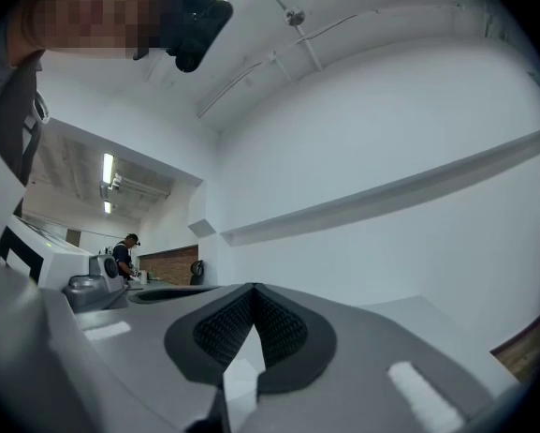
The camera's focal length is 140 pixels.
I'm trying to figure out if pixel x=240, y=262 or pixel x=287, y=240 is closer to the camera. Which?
pixel x=287, y=240
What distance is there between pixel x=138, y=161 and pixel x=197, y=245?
1.32 m
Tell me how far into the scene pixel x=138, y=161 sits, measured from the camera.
1.09 m
